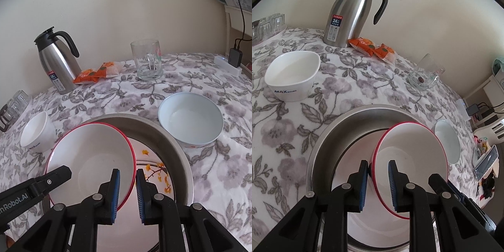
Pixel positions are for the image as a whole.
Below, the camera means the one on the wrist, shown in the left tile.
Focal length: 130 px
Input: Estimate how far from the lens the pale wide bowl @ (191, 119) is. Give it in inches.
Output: About 8.7 inches.
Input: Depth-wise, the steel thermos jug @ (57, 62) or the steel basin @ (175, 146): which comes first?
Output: The steel basin.
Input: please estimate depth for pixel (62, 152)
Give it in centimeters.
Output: About 15.8 centimeters.
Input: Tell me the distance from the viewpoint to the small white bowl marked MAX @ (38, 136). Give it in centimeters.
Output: About 25.1 centimeters.
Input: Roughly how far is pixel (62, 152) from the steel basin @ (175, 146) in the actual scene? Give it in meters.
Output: About 0.153 meters.
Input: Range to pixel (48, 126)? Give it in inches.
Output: About 11.1 inches.
